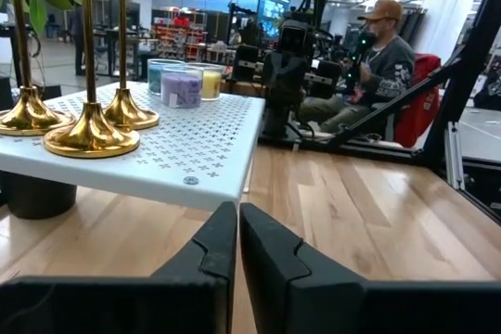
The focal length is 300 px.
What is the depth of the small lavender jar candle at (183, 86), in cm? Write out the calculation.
Real size: about 4.7 cm
Opposite edges: (161, 86), (201, 86)
Size in pixels = 201 - 161 = 40 px
Depth = focal length * real size / size in pixels = 300 * 4.7 / 40 = 35.2 cm
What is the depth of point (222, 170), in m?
0.203
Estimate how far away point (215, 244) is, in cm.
7.3
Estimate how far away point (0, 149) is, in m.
0.202
